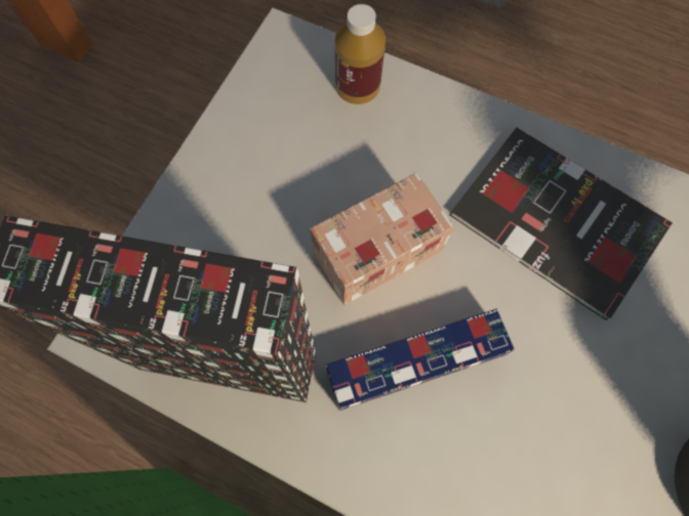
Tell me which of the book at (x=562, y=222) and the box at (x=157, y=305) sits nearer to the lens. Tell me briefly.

Should be the box.

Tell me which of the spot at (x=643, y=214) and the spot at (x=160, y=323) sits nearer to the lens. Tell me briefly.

Should be the spot at (x=160, y=323).

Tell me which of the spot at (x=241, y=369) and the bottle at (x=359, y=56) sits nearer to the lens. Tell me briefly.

Should be the spot at (x=241, y=369).

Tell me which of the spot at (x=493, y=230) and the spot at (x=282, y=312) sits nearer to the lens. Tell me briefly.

Should be the spot at (x=282, y=312).

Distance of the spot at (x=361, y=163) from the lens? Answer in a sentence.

The spot at (x=361, y=163) sits about 70.2 centimetres away.

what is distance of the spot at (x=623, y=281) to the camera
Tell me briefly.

Close to 64.7 centimetres.

